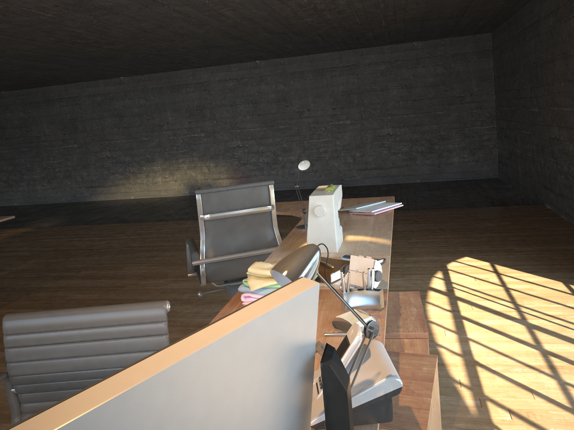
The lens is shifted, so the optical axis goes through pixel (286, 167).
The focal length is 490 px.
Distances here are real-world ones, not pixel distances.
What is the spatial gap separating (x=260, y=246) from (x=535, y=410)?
151 centimetres

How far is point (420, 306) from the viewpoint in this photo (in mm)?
1947

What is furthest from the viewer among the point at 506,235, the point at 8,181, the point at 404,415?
the point at 8,181

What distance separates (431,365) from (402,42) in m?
8.10

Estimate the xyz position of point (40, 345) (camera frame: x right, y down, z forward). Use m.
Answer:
(-0.71, 0.52, 1.44)

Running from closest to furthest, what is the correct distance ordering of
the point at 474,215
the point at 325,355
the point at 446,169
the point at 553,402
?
the point at 325,355 < the point at 553,402 < the point at 474,215 < the point at 446,169

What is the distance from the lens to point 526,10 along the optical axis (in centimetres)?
632

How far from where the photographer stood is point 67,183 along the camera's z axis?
36.2 feet

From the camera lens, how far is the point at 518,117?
281 inches

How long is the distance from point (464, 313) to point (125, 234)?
189 inches

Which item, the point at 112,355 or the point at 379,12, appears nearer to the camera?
the point at 112,355

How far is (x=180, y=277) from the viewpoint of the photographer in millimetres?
4491

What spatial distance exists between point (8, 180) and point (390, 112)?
872 centimetres

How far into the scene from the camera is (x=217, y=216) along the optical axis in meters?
2.69

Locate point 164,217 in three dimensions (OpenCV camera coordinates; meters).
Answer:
(-2.00, 0.83, 8.09)

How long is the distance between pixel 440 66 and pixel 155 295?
6.90m

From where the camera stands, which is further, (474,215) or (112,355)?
(474,215)

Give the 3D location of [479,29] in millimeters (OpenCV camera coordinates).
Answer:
(3181, -2276, 8174)

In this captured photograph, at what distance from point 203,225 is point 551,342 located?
201cm

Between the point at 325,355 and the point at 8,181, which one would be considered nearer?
the point at 325,355

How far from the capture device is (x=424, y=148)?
9.24 metres

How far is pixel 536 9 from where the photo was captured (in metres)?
5.87

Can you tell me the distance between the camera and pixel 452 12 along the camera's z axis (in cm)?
638
